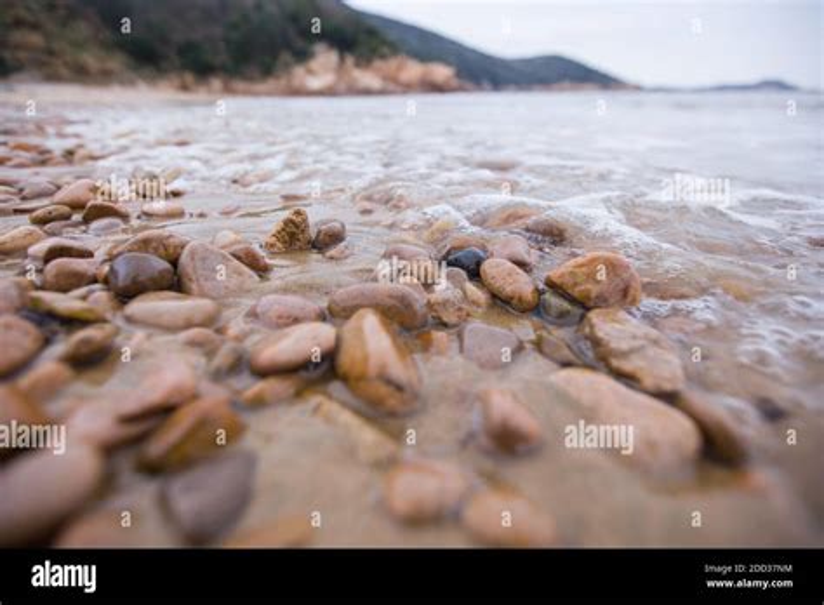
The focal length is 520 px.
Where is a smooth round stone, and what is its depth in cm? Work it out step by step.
Pixel: (378, 364)
Edge pixels: (350, 319), (407, 412)
Apparent size = sqrt((407 - 350)^2 + (412 - 319)^2) = 109 px
Real size ≈ 5.4 cm
Distance = focal length * real size / apparent size = 520 * 5.4 / 109 = 25.8 cm
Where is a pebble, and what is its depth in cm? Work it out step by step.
Pixel: (637, 412)
Edge pixels: (558, 371), (694, 459)
Apparent size = sqrt((694 - 558)^2 + (459 - 371)^2) = 162 px
Real size ≈ 7.3 cm
Distance = focal length * real size / apparent size = 520 * 7.3 / 162 = 23.4 cm
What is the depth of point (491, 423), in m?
0.234
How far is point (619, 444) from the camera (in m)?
0.232
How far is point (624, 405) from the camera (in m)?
0.243
